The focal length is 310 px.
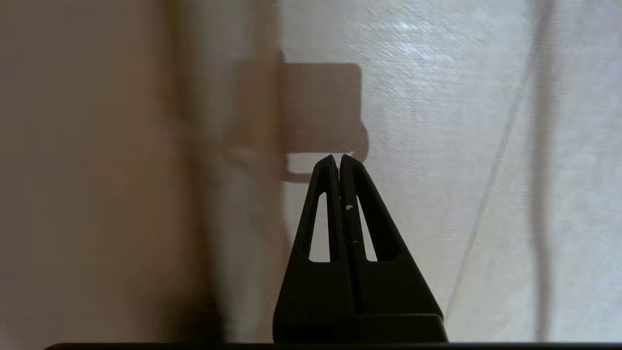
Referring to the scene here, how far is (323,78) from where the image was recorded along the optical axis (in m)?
0.196

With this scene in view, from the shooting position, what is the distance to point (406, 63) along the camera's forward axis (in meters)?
0.188

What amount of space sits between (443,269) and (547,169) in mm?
113

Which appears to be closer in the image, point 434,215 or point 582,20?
point 582,20

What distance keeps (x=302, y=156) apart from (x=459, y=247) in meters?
0.153

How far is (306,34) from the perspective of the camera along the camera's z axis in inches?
7.25

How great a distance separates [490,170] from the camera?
0.726 feet

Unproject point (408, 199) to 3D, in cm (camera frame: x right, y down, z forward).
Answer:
(7.4, 1.7, 23.7)

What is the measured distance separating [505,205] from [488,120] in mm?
74

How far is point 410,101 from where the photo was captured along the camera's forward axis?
0.656 ft

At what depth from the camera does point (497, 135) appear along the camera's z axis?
20.8 centimetres

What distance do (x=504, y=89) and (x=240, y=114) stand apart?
0.166m

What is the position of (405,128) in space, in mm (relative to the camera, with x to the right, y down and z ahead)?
(63, -32, 209)

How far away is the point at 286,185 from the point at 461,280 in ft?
0.602

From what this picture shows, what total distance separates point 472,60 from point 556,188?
0.121 metres

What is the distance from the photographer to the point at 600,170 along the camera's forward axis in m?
0.217

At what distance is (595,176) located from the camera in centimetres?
21.9

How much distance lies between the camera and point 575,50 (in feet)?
0.590

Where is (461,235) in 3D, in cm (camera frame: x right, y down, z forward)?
(12.1, 4.8, 25.2)
